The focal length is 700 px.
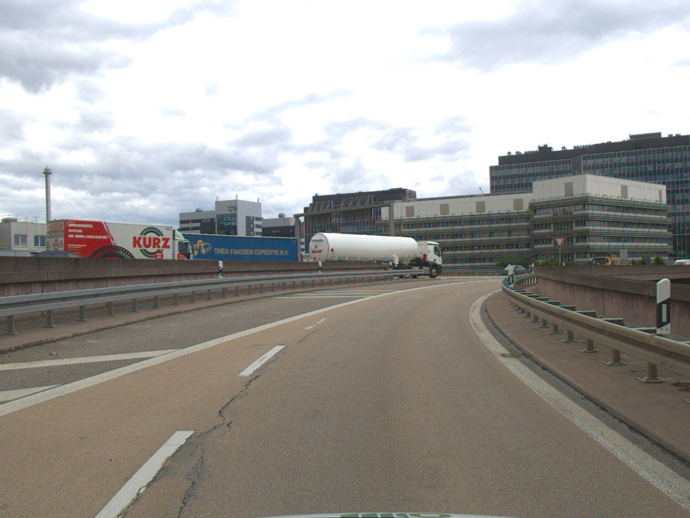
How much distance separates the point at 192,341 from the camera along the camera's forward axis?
41.4 ft

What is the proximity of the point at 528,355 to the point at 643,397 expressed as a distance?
3.94 m

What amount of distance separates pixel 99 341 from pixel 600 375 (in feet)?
27.2

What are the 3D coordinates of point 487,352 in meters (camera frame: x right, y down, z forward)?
(2.44, 1.51, 11.82)

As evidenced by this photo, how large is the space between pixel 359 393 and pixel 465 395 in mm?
1218

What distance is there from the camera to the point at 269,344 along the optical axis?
12.4 m

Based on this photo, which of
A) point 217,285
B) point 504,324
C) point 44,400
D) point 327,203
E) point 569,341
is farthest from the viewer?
point 327,203

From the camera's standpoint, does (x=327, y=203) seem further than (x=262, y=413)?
Yes

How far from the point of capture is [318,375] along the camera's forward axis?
9.19m

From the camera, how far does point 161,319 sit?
1656 centimetres

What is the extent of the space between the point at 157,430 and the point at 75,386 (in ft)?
8.07

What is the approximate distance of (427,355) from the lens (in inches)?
444

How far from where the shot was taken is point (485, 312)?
20959 millimetres

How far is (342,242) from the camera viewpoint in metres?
53.0

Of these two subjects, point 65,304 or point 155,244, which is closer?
point 65,304

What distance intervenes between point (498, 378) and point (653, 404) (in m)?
2.36

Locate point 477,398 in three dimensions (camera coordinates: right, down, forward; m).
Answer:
(1.49, 1.50, 7.86)

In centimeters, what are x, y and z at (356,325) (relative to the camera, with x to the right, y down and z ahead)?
(27, 146, 1601)

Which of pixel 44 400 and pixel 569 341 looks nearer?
pixel 44 400

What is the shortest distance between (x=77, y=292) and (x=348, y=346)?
566cm

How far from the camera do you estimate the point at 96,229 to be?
43.7m

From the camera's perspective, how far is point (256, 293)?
90.3 feet

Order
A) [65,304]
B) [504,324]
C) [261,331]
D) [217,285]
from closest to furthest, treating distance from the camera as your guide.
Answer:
[65,304], [261,331], [504,324], [217,285]
